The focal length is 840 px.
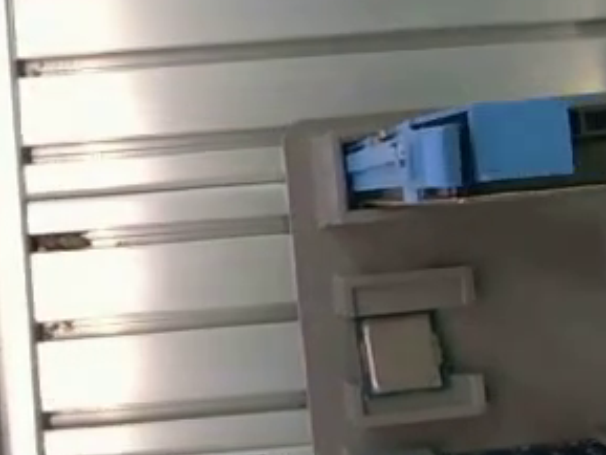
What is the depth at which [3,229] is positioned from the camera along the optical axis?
0.366 meters

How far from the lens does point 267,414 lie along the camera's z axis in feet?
1.256

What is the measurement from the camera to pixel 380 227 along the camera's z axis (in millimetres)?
377

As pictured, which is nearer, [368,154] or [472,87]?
[368,154]

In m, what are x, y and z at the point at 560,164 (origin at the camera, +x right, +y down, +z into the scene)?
(0.068, -0.017, 0.228)

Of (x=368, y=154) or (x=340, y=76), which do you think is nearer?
(x=368, y=154)

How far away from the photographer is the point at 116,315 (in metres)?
0.374

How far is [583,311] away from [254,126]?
17.0cm

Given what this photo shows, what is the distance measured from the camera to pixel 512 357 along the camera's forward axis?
0.387 meters

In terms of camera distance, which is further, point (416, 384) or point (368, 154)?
point (416, 384)

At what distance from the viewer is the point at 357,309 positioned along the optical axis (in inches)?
14.57

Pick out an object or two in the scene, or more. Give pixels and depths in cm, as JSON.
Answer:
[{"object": "small chip", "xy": [395, 353], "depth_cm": 37.1}, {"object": "disk", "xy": [495, 143], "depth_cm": 22.7}]

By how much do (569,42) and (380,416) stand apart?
19.2cm

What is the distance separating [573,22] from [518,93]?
0.043m

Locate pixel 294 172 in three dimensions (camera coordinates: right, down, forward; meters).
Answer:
(-0.004, -0.025, 0.375)

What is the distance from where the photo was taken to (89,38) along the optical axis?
14.54 inches

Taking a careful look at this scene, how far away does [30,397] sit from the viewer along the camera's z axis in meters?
0.369

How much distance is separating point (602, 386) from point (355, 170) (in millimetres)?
161
